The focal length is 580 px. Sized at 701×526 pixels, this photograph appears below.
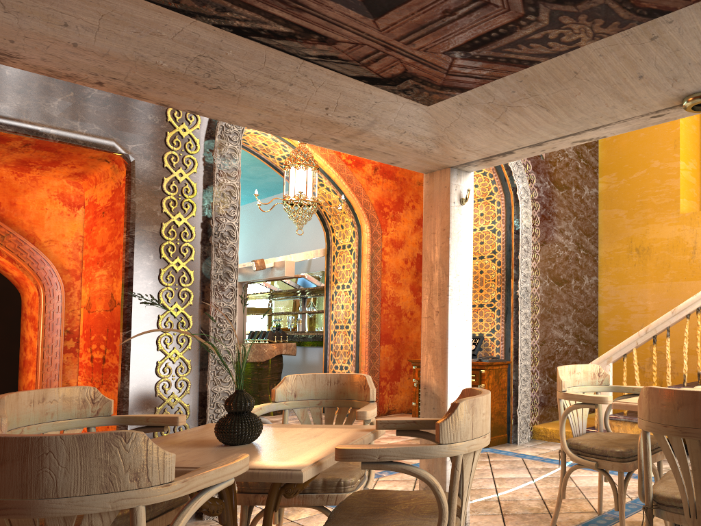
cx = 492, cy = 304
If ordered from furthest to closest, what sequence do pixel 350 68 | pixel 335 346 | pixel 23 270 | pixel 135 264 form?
1. pixel 335 346
2. pixel 23 270
3. pixel 135 264
4. pixel 350 68

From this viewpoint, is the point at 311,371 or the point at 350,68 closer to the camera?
the point at 350,68

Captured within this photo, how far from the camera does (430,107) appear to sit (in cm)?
293

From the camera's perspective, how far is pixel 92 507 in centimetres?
157

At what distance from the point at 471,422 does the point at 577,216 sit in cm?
663

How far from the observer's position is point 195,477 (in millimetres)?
1779

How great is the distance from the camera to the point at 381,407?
9.79 metres

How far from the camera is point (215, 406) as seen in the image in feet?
14.9

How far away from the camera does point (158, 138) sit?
4366 mm

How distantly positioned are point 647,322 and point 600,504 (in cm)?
432

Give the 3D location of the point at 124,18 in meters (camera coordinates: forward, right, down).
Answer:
(2.02, -1.29, -0.99)

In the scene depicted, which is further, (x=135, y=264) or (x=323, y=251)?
(x=323, y=251)

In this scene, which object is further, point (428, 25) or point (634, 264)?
point (634, 264)

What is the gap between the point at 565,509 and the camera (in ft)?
15.3

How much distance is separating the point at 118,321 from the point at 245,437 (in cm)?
241

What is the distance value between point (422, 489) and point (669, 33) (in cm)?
289

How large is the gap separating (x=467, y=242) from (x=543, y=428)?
4.39 metres

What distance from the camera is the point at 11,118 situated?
3.72 meters

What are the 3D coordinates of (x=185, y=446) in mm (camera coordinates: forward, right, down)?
(2535, -1317, 614)

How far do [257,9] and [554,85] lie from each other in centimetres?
123

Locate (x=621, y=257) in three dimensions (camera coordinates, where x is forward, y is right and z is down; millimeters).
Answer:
(8719, 1944, -712)

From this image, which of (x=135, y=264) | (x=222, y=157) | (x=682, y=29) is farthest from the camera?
(x=222, y=157)

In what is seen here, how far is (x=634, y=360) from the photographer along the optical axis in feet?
22.3
